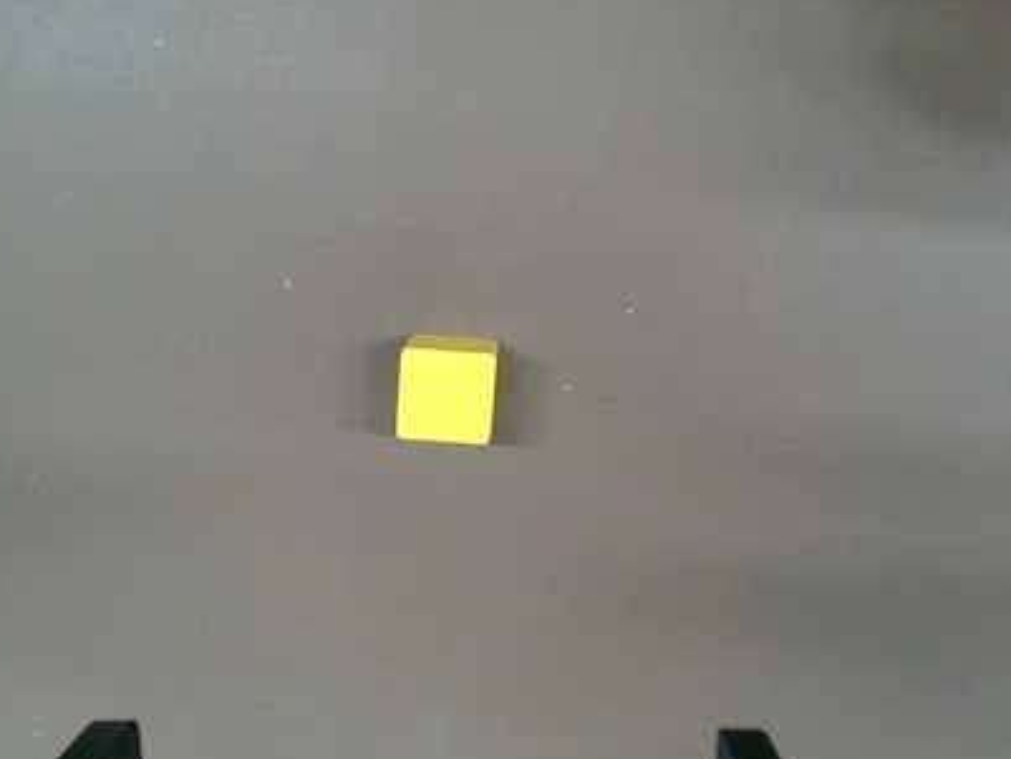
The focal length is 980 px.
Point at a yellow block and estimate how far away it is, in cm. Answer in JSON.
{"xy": [450, 389], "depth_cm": 51.1}
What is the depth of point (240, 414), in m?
0.568
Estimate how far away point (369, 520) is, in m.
0.581
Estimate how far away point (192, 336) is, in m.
0.558
